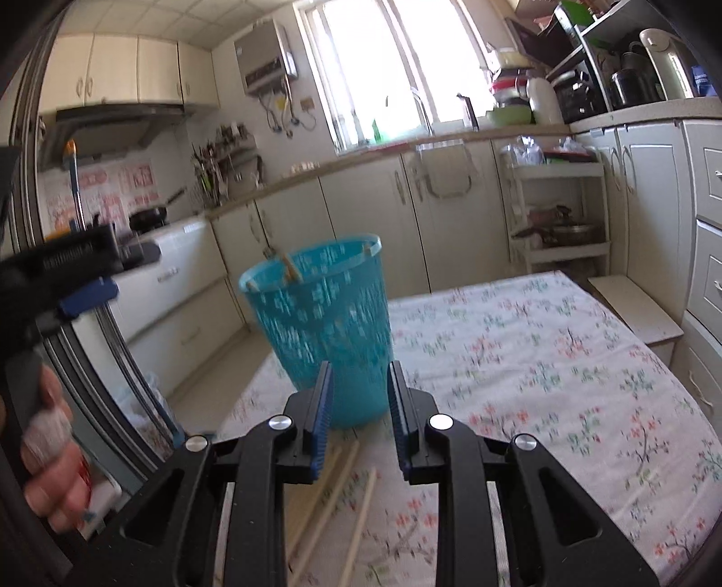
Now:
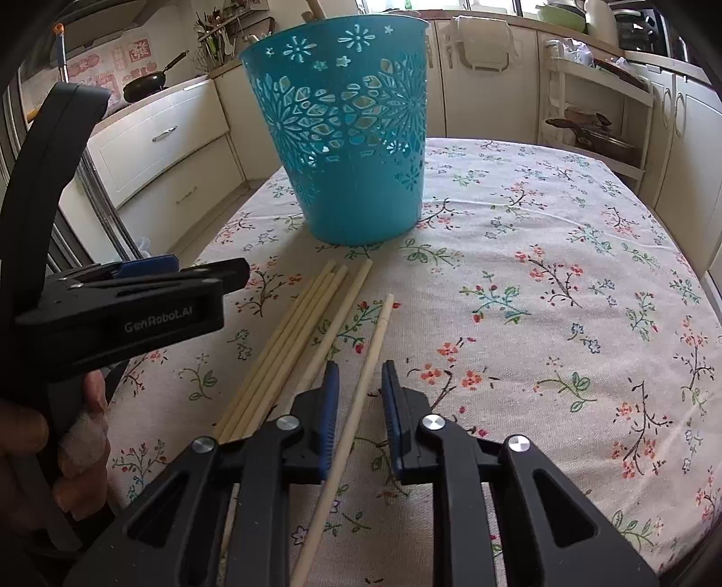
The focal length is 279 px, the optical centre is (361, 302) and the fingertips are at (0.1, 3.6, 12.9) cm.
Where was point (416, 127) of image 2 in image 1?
[381, 340]
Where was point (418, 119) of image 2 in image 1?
[381, 333]
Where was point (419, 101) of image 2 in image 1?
[382, 319]
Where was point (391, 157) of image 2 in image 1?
[363, 369]
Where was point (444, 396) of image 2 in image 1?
[412, 534]
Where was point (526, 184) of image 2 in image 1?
[486, 338]
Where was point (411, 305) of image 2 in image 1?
[389, 475]
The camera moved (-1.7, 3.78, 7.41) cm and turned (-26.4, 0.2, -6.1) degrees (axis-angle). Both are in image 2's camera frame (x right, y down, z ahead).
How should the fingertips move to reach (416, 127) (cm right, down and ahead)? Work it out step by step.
Same point in image 1: (381, 340)
Lens distortion: too large to triangulate
Estimated depth ≈ 14.9 cm
Right of the camera ≈ 3.5 cm
Down from the camera ≈ -11.1 cm
From the fingertips = (right, down, depth) - fingertips = (3.5, -11.1, 14.9) - (0.1, 3.6, 12.9) = (3.4, -14.7, 2.0) cm
Between the fingers? no
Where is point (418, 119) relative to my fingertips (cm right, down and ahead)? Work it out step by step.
Same point in image 1: (381, 333)
Lens distortion: too large to triangulate
Estimated depth ≈ 14.6 cm
Right of the camera ≈ 3.6 cm
Down from the camera ≈ -11.6 cm
From the fingertips = (right, down, depth) - fingertips = (3.6, -11.6, 14.6) - (0.1, 3.6, 12.9) = (3.5, -15.2, 1.7) cm
Between the fingers? no
